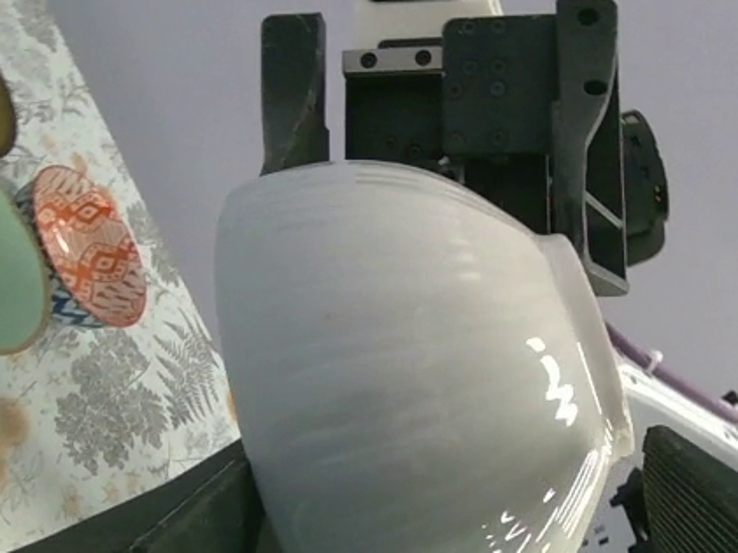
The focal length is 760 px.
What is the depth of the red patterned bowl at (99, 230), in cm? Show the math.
True size ≈ 11.6 cm
Opposite edges: (57, 165), (109, 326)
Apparent size = √((109 - 57)² + (326 - 165)²) = 169 px
Depth = focal length · true size / apparent size = 760 · 11.6 / 169 = 52.2 cm
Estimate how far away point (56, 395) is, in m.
0.510
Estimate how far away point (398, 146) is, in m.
0.278
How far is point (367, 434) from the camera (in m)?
0.110
